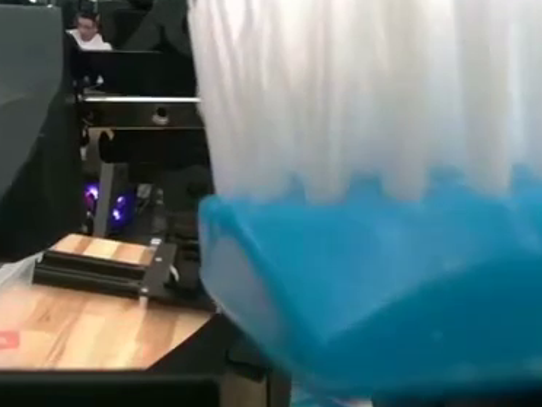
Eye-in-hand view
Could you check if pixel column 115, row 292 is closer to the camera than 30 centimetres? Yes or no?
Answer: No.
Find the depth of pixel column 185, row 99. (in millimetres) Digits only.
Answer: 157
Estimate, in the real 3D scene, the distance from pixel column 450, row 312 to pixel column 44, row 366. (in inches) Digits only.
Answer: 21.4
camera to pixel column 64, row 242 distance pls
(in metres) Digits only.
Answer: 0.776
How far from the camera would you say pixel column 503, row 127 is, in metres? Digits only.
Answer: 0.060
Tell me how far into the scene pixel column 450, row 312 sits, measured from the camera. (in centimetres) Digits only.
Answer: 4.8
